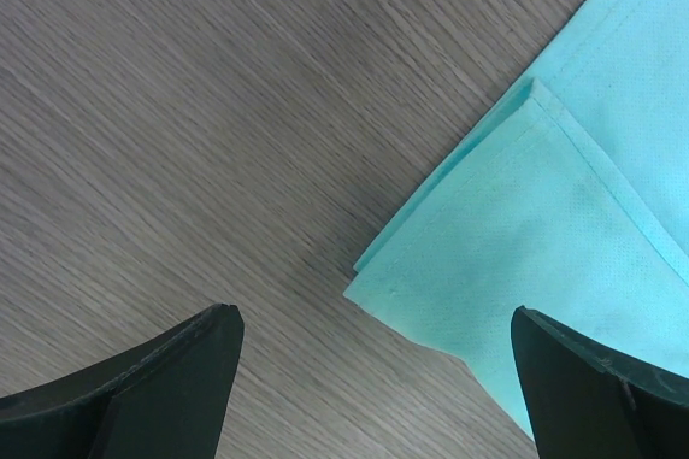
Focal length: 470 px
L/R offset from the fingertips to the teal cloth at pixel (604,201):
right: 95 millimetres
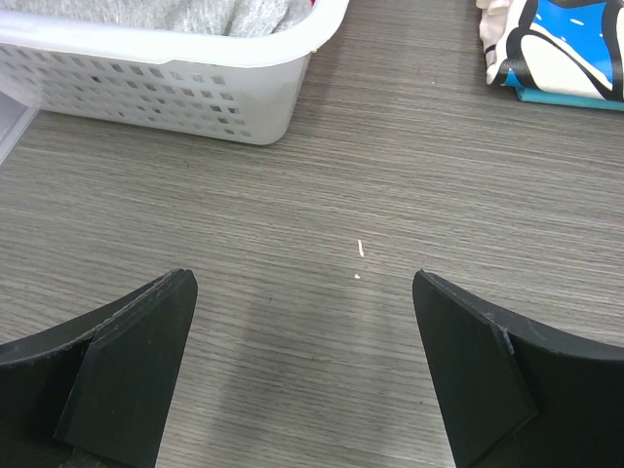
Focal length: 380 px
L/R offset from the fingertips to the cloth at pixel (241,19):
left: 31 millimetres
